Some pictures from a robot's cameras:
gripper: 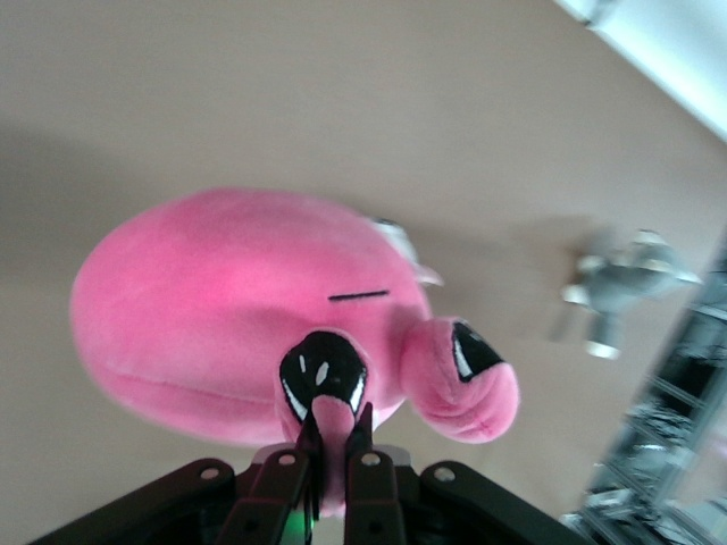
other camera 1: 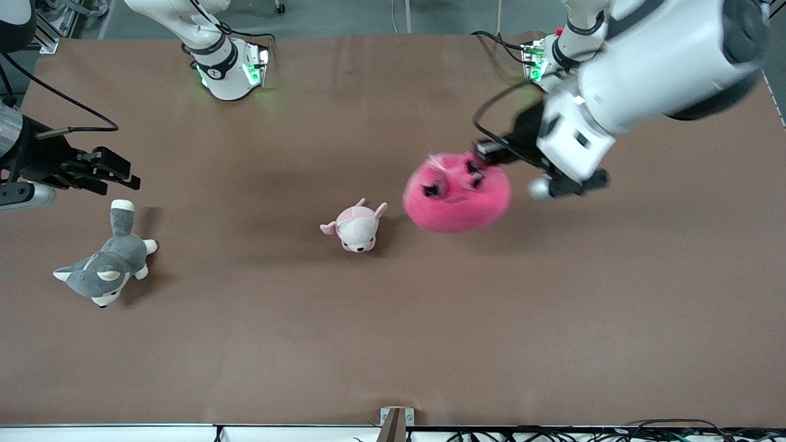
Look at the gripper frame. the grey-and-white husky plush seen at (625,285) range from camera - 85.7 centimetres
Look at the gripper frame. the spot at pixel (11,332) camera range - 51.5 centimetres
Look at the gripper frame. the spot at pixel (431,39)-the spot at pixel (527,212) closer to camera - The spot at pixel (431,39)
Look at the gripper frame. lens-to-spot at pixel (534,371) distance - 101.8 centimetres
